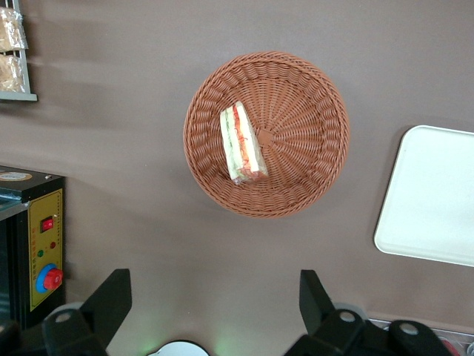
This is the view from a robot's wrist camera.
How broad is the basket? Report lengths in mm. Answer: about 290 mm
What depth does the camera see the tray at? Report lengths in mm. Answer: about 570 mm
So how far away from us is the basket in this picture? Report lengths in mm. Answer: about 533 mm
